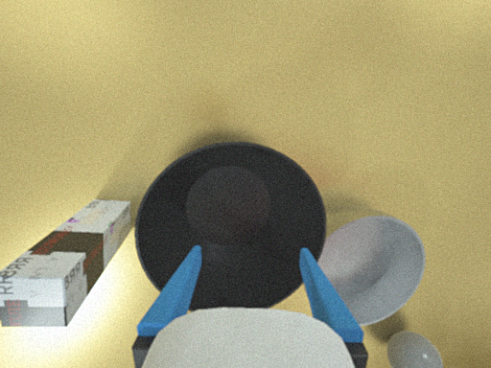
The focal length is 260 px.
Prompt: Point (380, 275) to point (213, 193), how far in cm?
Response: 21 centimetres

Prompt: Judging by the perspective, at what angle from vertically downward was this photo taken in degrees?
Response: 17°

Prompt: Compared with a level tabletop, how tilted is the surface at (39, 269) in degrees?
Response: 90°

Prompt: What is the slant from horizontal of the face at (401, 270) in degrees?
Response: 82°

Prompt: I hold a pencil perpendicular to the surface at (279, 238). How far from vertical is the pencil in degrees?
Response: 57°

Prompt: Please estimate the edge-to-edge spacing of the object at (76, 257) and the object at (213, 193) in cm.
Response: 2 centimetres

